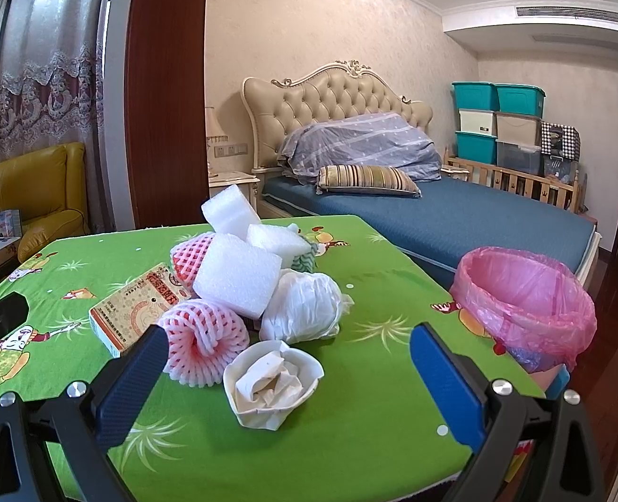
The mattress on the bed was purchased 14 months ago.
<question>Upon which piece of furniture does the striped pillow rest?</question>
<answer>On the bed</answer>
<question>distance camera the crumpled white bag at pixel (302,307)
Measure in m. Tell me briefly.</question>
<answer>The crumpled white bag at pixel (302,307) is at a depth of 0.237 m.</answer>
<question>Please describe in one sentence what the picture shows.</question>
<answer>A robot gripper faces a table with a green patterned cloth holding a pile of packaging materials, with a pink-lined bin beside it and a bedroom in the background.</answer>
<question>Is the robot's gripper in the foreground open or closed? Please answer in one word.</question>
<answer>Open</answer>
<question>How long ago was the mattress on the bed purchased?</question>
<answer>14 months ago</answer>
